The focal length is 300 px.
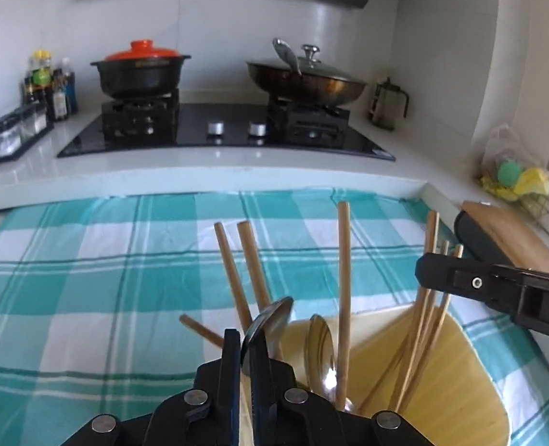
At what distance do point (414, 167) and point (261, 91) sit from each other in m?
0.57

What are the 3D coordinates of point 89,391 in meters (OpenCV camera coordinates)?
(-0.163, 0.147, 0.195)

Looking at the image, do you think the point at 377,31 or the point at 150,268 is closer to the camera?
the point at 150,268

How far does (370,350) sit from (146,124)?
2.122ft

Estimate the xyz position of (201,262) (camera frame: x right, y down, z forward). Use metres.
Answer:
(-0.091, 0.049, 0.361)

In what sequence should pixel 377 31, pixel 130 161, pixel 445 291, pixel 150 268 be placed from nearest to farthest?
pixel 445 291
pixel 150 268
pixel 130 161
pixel 377 31

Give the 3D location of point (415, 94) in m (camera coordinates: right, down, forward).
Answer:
(0.490, -0.451, 0.875)

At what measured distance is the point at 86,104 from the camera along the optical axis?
80.2 cm

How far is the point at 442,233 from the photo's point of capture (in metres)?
0.53

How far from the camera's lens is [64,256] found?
328 mm

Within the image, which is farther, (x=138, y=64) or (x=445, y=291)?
(x=138, y=64)

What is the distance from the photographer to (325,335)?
146mm

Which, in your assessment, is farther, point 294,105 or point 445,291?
point 294,105

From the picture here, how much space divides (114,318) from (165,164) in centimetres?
28.3

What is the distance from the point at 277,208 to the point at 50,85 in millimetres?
786

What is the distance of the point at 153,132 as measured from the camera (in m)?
0.59

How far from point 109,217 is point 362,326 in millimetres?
398

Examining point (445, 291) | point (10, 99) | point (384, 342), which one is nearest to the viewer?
point (445, 291)

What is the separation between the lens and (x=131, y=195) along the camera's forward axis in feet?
1.51

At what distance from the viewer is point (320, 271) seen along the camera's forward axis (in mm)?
383

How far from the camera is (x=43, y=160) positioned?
17.91 inches

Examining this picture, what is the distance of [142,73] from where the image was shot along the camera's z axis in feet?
1.82

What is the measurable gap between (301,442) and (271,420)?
0.01 metres
